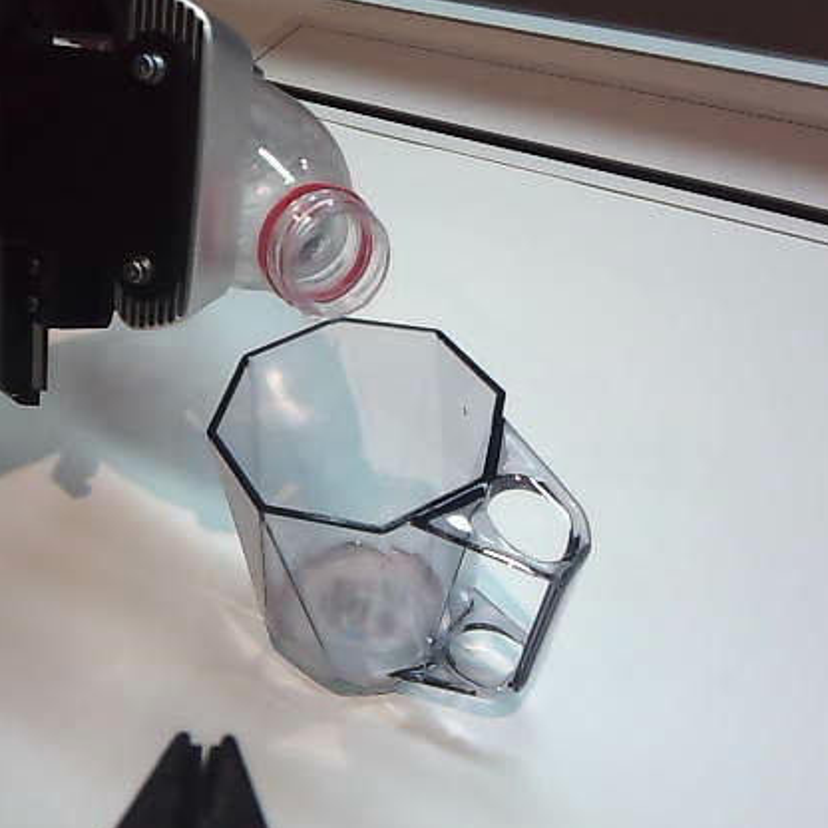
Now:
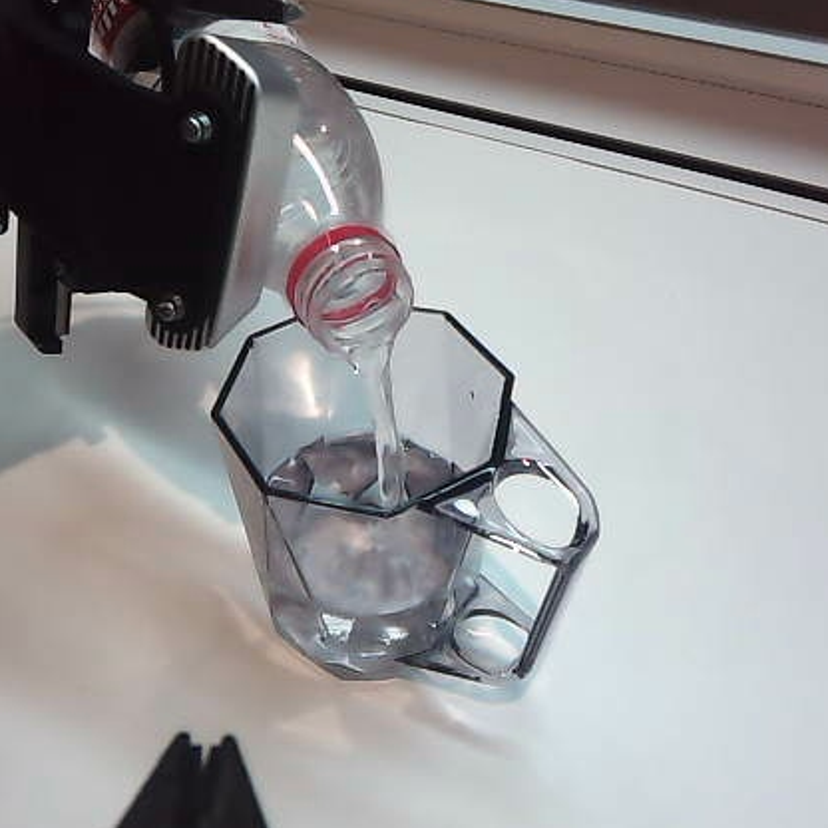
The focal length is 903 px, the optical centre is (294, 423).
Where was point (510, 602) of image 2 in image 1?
[505, 616]
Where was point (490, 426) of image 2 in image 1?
[482, 442]
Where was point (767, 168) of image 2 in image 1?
[762, 188]
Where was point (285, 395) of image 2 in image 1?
[282, 412]
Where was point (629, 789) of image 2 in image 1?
[627, 806]
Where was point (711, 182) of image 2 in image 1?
[705, 202]
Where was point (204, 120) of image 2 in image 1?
moved
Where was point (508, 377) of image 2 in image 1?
[500, 393]
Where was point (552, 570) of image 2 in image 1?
[545, 584]
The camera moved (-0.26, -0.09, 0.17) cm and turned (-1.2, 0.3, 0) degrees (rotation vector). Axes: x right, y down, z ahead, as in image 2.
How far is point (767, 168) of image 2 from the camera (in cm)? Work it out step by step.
Same point in image 1: (762, 188)
Lens distortion: small
Without the rotation = (762, 188) rotated by (1.2, -0.3, 0) degrees = (759, 168)
Shift in x = 759 - 767 = -8 px, too small to triangulate
Depth by eye ≈ 47.7 cm
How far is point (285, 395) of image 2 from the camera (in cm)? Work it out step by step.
Same point in image 1: (282, 412)
Lens distortion: small
Without the rotation = (282, 412) rotated by (1.2, -0.3, 0) degrees = (277, 393)
Shift in x = 277 - 285 = -8 px, too small to triangulate
Depth by eye ≈ 27.3 cm
